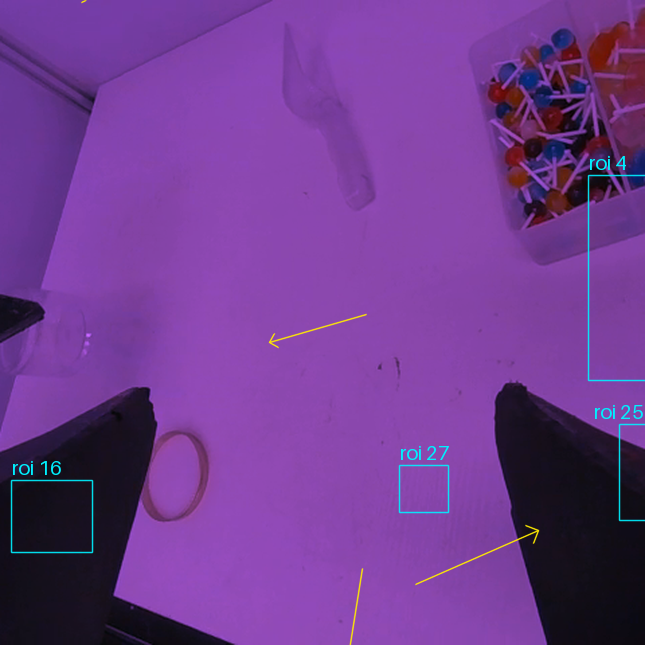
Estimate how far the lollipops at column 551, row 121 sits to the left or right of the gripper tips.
15.7 centimeters to the right.
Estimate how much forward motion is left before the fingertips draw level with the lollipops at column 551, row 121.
The lollipops at column 551, row 121: 28.4 centimeters.
